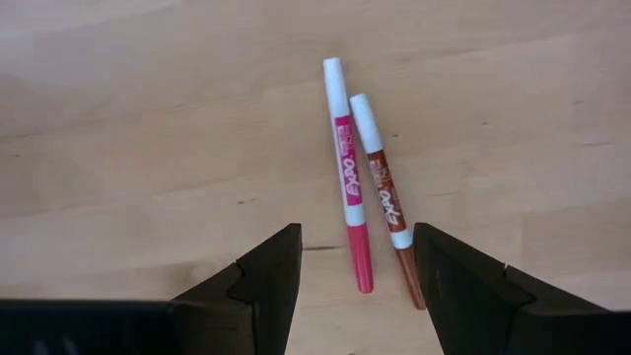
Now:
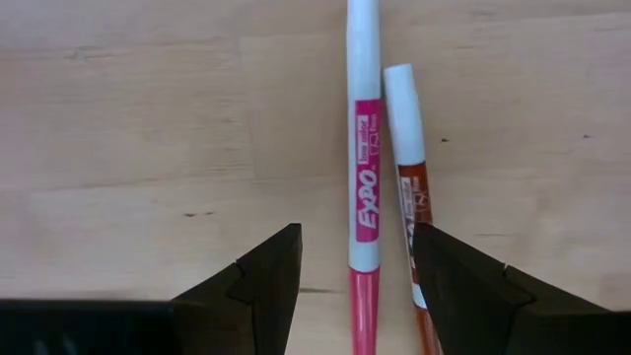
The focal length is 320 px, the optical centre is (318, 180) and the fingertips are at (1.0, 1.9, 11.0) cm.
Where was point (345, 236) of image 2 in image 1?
[341, 205]
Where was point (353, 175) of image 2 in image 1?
[339, 162]
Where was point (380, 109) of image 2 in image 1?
[350, 121]
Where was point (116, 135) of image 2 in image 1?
[193, 155]
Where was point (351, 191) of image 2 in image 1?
[340, 173]
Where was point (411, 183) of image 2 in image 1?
[376, 164]
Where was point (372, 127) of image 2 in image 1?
[346, 132]
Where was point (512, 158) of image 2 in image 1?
[440, 141]
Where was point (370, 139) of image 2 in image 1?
[346, 139]
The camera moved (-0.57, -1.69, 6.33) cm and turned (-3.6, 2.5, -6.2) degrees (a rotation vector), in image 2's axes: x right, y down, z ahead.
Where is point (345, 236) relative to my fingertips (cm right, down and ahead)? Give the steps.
In image 1: (341, 205)
Lens distortion: small
Corrected for the turn = (341, 205) rotated by (3.6, -2.5, 6.2) degrees = (325, 186)
Shift in y = 186 - 236 = -50 px
Pixels from centre = 186 - 180 = 6 px
Depth = (focal length * move down - pixels from centre * move ahead) / shift = (320 * (-1.69) - 6 * 6.33) / (-50) = (-540.8 - 37.98) / (-50) = -578.78 / (-50) = 11.6 cm
Right of the camera = (x - centre x) * depth / focal length = (345 - 318) * 11.6 / 320 = 1.0 cm
Down from the camera = (y - centre y) * depth / focal length = (236 - 180) * 11.6 / 320 = 2.0 cm
From the fingertips = (right, down, depth) - fingertips = (1.0, 2.0, 11.6) - (1.0, 1.9, 11.0) = (0.0, 0.1, 0.6) cm
Between the fingers? maybe
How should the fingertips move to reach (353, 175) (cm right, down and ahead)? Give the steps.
In image 1: (339, 162)
Lens distortion: small
Corrected for the turn = (339, 162) rotated by (3.6, -2.5, 6.2) degrees = (328, 143)
Shift in y = 143 - 175 = -32 px
Pixels from centre = 143 - 180 = -37 px
Depth = (focal length * move down - pixels from centre * move ahead) / shift = (320 * (-1.69) - (-37) * 6.33) / (-32) = (-540.8 - (-234.21)) / (-32) = -306.59 / (-32) = 9.6 cm
Right of the camera = (x - centre x) * depth / focal length = (353 - 318) * 9.6 / 320 = 1.1 cm
Down from the camera = (y - centre y) * depth / focal length = (175 - 180) * 9.6 / 320 = -0.1 cm
From the fingertips = (right, down, depth) - fingertips = (1.1, -0.1, 9.6) - (1.0, 1.9, 11.0) = (0.1, -2.0, -1.4) cm
Between the fingers? no
